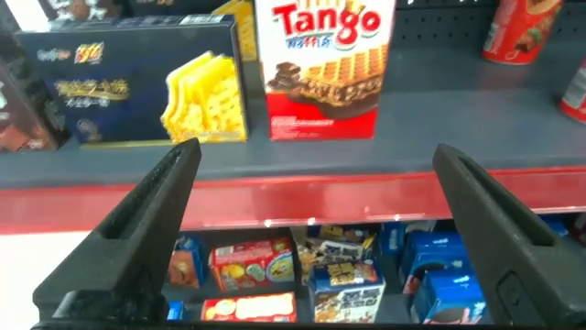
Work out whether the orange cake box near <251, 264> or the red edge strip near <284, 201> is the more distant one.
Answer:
the orange cake box
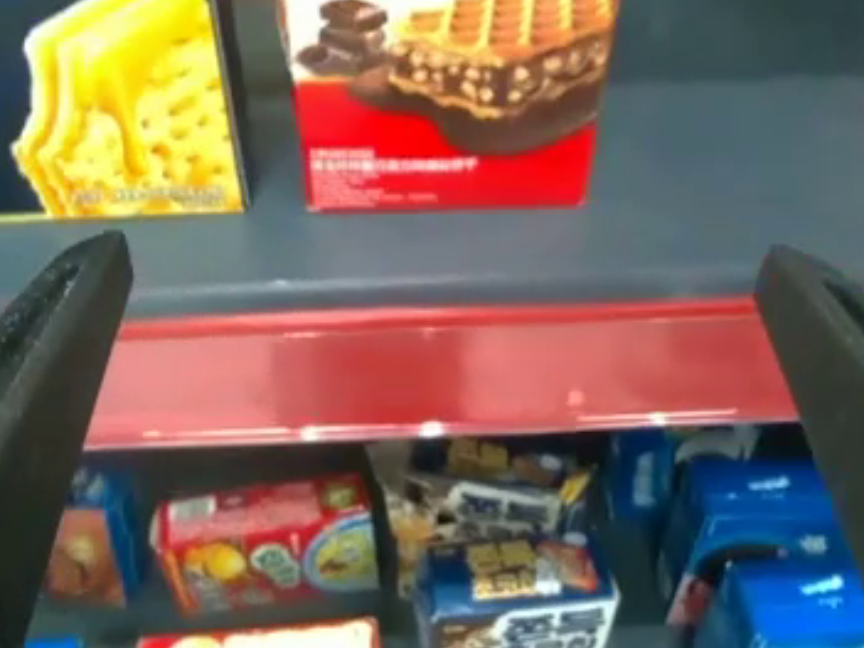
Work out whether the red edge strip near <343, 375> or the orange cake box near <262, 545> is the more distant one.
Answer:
the orange cake box
